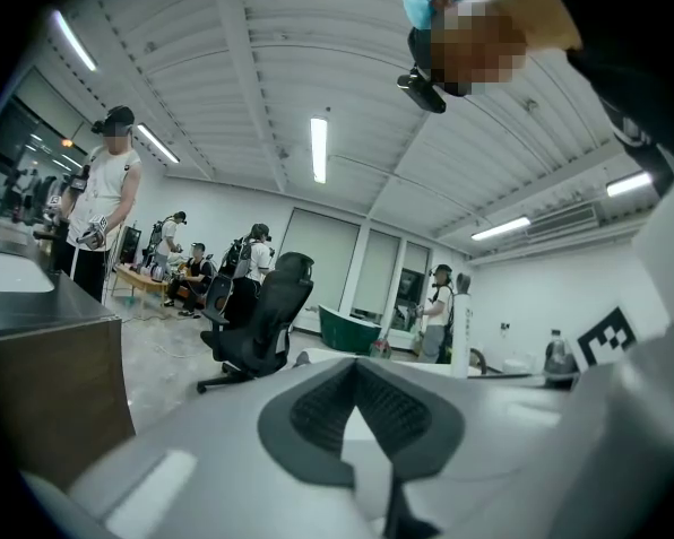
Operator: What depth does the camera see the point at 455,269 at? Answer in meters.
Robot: 3.609m
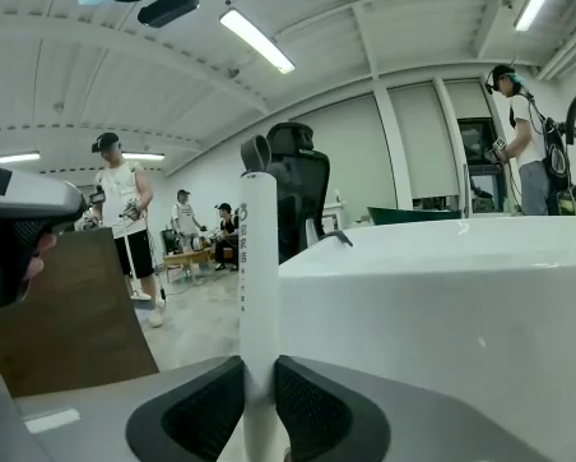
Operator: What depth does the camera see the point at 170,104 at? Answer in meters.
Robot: 2.411m
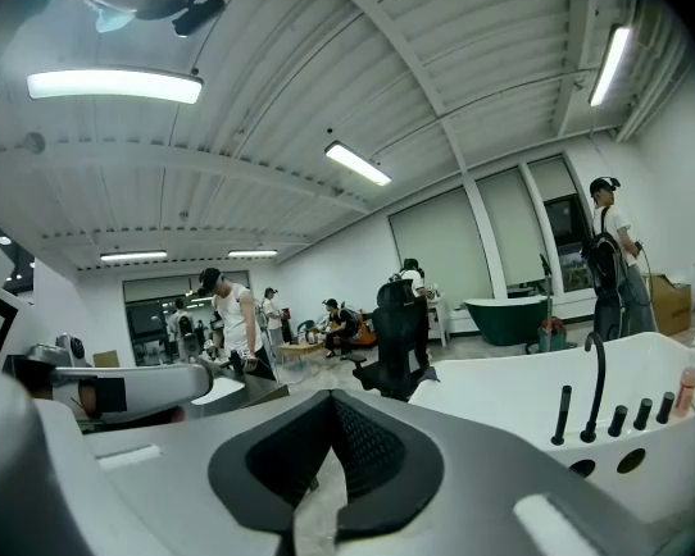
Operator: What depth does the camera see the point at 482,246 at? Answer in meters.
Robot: 2.827m
